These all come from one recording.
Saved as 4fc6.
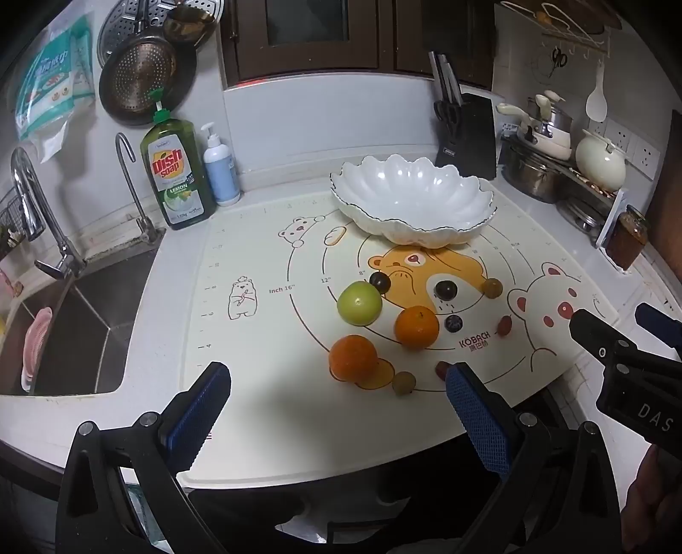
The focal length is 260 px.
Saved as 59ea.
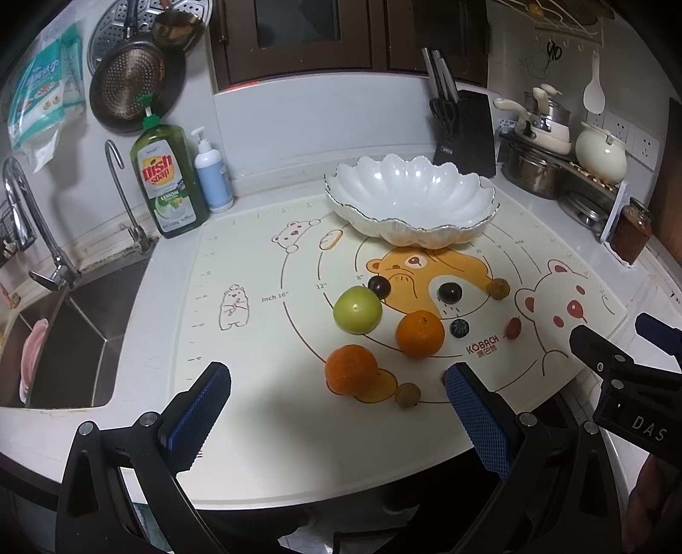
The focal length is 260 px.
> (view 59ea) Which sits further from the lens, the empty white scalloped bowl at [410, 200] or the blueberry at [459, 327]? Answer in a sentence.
The empty white scalloped bowl is more distant.
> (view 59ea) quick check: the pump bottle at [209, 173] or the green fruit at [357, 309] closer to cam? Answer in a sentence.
Pretty sure it's the green fruit.
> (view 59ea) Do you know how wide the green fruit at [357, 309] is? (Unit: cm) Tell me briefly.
Maybe 4.6 centimetres.
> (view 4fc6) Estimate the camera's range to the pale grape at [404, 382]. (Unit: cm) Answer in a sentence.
Its depth is about 22.9 centimetres.
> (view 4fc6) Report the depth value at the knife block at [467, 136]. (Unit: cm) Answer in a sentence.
The camera is 48.0 centimetres from the knife block at [467, 136].
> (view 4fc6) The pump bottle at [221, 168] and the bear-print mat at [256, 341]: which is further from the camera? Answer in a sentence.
The pump bottle is the farther one.
